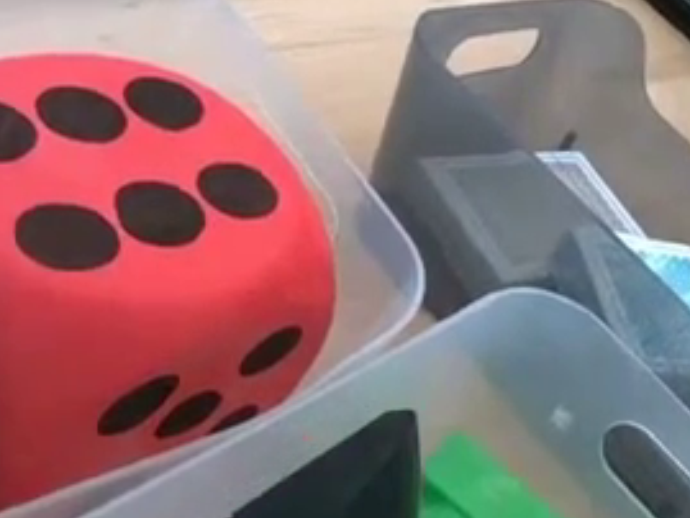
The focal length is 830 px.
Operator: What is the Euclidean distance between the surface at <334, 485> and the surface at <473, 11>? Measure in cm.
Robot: Roughly 24.6 centimeters.
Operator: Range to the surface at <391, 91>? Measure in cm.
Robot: Roughly 39.7 centimeters.
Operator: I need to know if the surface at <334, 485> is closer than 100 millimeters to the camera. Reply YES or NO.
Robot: YES.
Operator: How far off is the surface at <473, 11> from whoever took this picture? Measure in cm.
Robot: Roughly 29.7 centimeters.
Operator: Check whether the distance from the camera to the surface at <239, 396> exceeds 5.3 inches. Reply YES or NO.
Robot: YES.
